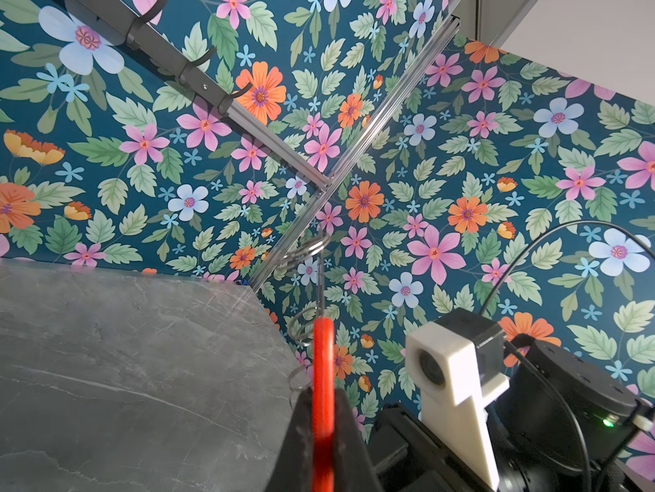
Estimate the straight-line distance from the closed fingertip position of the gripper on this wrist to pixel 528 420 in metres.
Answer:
0.166

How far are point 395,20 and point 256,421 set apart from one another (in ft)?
2.914

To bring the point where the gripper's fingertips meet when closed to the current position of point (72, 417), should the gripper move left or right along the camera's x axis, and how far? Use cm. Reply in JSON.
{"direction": "left", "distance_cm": 31.7}

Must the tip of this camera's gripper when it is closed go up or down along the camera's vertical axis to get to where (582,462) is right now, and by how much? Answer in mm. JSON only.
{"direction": "down", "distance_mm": 76}

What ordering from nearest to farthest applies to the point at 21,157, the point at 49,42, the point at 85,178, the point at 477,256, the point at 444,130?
the point at 49,42 < the point at 21,157 < the point at 85,178 < the point at 477,256 < the point at 444,130

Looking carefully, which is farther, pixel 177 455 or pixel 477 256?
pixel 477 256

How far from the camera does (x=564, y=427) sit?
17.3 cm

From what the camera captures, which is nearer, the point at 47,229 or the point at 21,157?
the point at 21,157

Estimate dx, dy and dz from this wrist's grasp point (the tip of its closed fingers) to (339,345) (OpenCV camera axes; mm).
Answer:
(34, 218, 698)

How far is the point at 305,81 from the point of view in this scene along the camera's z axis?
615mm

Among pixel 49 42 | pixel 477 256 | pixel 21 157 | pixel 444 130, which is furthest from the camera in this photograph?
pixel 444 130

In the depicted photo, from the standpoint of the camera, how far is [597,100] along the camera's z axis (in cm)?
60.9

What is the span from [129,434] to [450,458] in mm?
417

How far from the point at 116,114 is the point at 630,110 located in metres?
0.982

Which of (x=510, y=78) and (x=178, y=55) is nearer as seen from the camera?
(x=178, y=55)

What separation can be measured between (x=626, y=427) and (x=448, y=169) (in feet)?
2.128

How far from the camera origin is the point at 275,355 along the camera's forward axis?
71.4 centimetres

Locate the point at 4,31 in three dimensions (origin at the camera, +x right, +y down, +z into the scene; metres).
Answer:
(-0.384, -0.239, 0.325)

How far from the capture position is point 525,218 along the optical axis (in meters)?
0.633

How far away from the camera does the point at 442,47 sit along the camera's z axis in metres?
0.798

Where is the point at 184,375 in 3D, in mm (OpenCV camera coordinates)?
(-258, 217, 490)

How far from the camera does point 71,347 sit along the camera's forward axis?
39.7 cm

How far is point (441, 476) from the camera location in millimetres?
145

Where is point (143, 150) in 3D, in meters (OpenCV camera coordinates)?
(-0.335, -0.162, 0.498)

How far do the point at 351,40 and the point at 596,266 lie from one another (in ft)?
2.250

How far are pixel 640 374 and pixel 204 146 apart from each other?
929 mm

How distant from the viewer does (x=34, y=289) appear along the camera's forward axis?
42.1 centimetres
